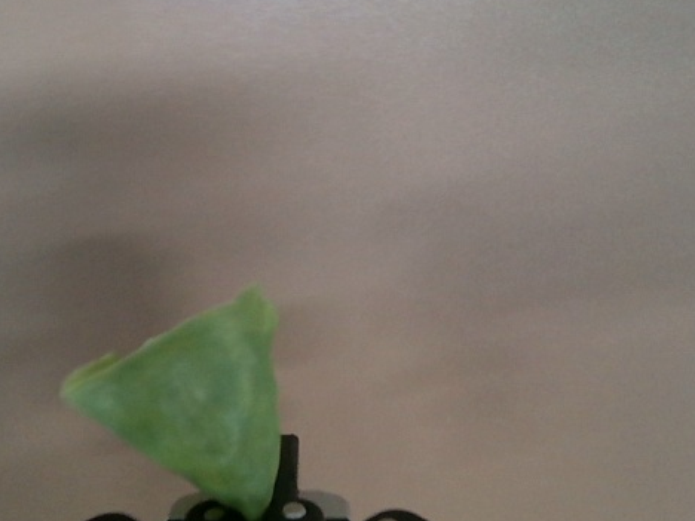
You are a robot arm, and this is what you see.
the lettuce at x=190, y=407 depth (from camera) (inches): 4.8
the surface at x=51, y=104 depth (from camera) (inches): 7.8
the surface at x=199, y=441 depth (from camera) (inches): 4.8
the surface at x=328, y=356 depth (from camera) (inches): 10.1
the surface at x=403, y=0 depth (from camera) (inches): 8.1
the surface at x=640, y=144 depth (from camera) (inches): 9.6
